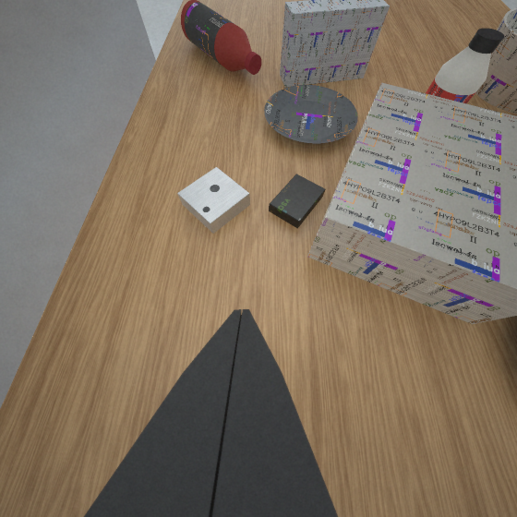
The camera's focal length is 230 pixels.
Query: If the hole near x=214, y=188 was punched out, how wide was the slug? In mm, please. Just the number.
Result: 13
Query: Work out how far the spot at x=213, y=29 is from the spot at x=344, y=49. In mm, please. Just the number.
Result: 244
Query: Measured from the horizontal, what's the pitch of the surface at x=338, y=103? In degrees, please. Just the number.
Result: 28
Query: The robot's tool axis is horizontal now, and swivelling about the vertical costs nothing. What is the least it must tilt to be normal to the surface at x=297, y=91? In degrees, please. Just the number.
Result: 62
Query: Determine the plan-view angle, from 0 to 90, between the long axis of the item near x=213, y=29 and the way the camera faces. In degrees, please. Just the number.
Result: 39
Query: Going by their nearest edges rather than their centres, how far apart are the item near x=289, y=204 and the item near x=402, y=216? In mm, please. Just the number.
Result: 13
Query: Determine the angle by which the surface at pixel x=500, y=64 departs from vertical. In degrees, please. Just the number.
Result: 10
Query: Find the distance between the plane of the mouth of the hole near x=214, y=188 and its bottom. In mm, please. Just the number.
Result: 11
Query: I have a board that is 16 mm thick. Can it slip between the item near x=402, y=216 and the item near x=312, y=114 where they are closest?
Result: Nope
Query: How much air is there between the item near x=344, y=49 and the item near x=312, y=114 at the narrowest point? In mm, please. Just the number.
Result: 28
